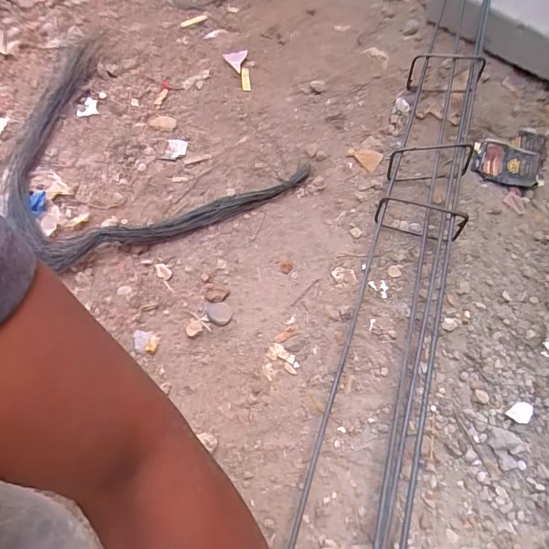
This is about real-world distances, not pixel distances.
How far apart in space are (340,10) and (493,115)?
35.0cm

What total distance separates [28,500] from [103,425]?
0.34 meters

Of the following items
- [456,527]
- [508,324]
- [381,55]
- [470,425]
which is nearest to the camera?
[456,527]

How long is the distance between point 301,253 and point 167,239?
0.19 meters

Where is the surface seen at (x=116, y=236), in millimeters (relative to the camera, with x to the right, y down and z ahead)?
(-222, -53, 575)

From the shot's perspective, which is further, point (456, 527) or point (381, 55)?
point (381, 55)

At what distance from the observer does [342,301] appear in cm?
56.2

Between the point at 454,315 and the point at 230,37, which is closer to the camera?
the point at 454,315

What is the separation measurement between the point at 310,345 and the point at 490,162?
408mm

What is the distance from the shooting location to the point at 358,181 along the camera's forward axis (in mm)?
636

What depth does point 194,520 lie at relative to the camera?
205 millimetres

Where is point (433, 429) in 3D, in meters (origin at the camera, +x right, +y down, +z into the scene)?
(0.192, 0.187, 0.492)

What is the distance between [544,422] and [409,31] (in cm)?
66.3

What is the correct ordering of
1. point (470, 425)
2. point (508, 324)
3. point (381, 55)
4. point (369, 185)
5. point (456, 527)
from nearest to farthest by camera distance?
point (456, 527), point (470, 425), point (508, 324), point (369, 185), point (381, 55)

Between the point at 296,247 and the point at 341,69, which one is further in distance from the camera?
the point at 341,69

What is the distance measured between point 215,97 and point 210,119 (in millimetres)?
48

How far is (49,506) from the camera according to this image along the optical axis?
42.6cm

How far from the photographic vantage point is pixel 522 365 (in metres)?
0.52

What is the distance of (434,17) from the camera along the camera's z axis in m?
0.73

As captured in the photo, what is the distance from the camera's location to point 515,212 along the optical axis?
2.032 feet

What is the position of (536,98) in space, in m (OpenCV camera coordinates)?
(0.445, -0.299, 0.694)

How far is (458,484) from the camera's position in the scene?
47.0 centimetres

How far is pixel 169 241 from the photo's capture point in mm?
588
